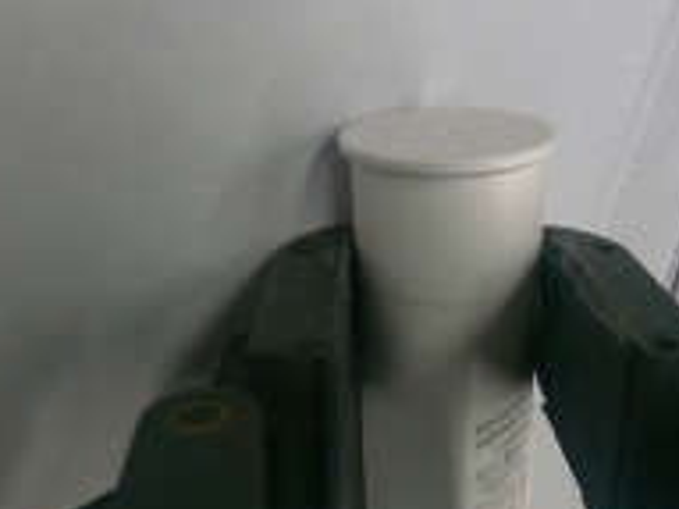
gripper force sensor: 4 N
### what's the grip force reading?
4 N

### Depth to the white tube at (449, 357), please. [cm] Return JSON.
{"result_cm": 8.5}

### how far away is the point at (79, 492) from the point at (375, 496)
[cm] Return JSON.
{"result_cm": 3.5}

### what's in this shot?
A dark two-fingered gripper is holding a white cylindrical container with a flat cap and some printed text, against a plain pale background.

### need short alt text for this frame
Gripper holding a white capped container

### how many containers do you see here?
There is one container.

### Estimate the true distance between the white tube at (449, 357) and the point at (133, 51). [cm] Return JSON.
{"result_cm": 4.7}

